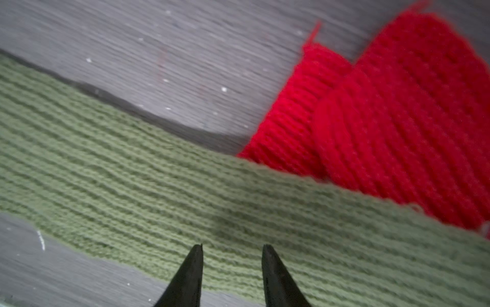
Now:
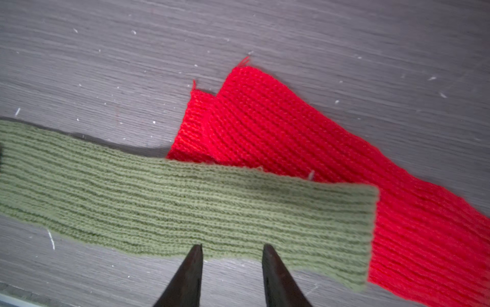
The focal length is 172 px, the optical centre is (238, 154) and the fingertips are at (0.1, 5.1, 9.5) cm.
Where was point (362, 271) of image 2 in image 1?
out of view
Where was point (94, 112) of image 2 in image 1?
[120, 52]
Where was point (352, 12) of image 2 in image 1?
out of view
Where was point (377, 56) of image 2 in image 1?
out of view
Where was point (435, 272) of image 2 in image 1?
out of view
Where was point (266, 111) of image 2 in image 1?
[437, 107]
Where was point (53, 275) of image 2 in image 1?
[43, 281]
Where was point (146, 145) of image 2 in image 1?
[204, 126]
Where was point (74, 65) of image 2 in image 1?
out of view
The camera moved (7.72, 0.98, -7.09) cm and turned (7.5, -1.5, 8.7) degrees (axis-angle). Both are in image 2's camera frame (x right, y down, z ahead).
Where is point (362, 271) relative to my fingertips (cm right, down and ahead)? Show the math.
Same point in image 1: out of view, so can't triangulate
Estimated depth: about 16.3 cm
Right of the camera: about 11.8 cm
Down from the camera: about 10.4 cm
From the fingertips = (right, down, depth) - fingertips = (11.8, 10.4, 16.3) - (0.1, 5.1, 9.5) = (11.7, 5.3, 6.8) cm
Is that point where the fingertips would close? no
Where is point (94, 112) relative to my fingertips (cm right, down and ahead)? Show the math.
Same point in image 1: (120, 52)
Lens distortion: small
Without the rotation = (120, 52) rotated by (-7.5, 1.5, -8.7) degrees = (122, 99)
Parallax in x = 122 - 94 = 28 px
Pixels from centre = 122 - 238 = -116 px
Depth = (focal length * move right - pixels from centre * move ahead) / parallax = (172 * 7.72 - (-116) * (-7.09)) / 28 = (1327.84 - 822.44) / 28 = 505.4 / 28 = 18.1 cm
Right of the camera: about -15.2 cm
Down from the camera: about -4.1 cm
From the fingertips = (right, down, depth) - fingertips = (-15.2, -4.1, 18.1) - (0.1, 5.1, 9.5) = (-15.3, -9.2, 8.6) cm
Is that point where the fingertips would close? no
